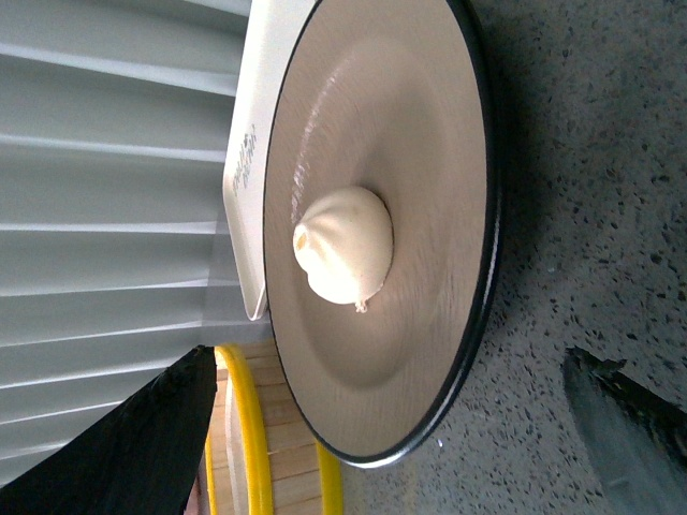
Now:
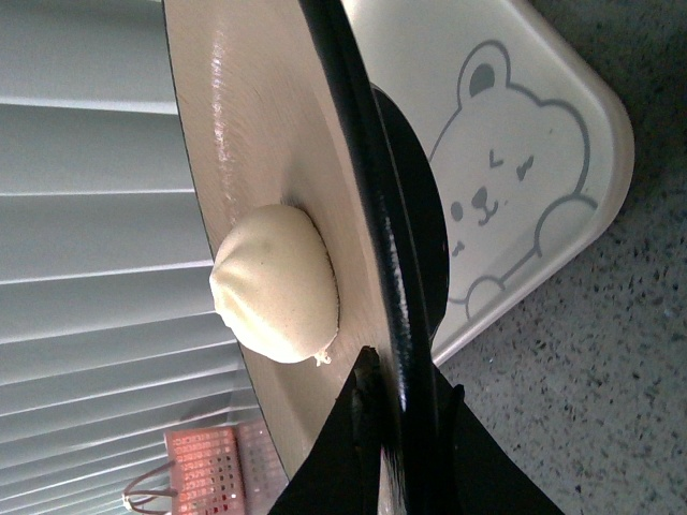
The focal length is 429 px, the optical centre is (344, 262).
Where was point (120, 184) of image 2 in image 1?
[97, 136]
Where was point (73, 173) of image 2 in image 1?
[59, 124]
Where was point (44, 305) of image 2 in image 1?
[17, 260]
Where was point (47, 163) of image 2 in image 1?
[38, 114]
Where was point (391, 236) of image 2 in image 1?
moved
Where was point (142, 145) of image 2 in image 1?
[116, 107]
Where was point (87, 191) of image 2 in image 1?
[69, 140]
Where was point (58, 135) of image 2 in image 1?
[50, 92]
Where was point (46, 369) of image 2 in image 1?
[9, 337]
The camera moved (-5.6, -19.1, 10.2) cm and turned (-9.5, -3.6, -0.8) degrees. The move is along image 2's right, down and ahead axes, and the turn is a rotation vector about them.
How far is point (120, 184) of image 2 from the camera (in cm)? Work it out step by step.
Match in image 1: (97, 136)
Lens distortion: small
Without the rotation = (97, 136) rotated by (9.5, 3.6, 0.8) degrees = (119, 57)
Shift in y = 57 − 184 = -127 px
Pixels from centre = 57 − 262 = -205 px
Depth = (focal length × move down − pixels from centre × move ahead) ÷ shift = (429 × (-19.1) − (-205) × 10.2) ÷ (-127) = (-8193.9 − (-2091)) ÷ (-127) = -6102.9 ÷ (-127) = 48.1 cm
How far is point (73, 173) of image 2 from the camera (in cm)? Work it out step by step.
Match in image 1: (59, 124)
Lens distortion: small
Without the rotation = (59, 124) rotated by (9.5, 3.6, 0.8) degrees = (81, 44)
Shift in y = 44 − 173 = -129 px
Pixels from centre = 44 − 262 = -218 px
Depth = (focal length × move down − pixels from centre × move ahead) ÷ shift = (429 × (-19.1) − (-218) × 10.2) ÷ (-129) = (-8193.9 − (-2223.6)) ÷ (-129) = -5970.3 ÷ (-129) = 46.3 cm
